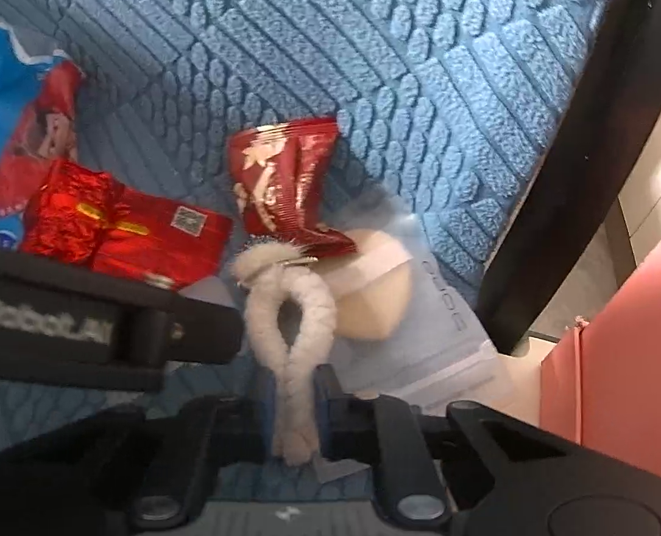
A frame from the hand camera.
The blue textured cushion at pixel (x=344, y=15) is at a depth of 151 millimeters.
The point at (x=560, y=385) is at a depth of 176 millimeters.
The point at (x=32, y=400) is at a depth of 145 millimeters.
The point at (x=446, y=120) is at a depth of 163 millimeters.
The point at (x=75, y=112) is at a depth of 206 millimeters.
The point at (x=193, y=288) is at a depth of 182 millimeters.
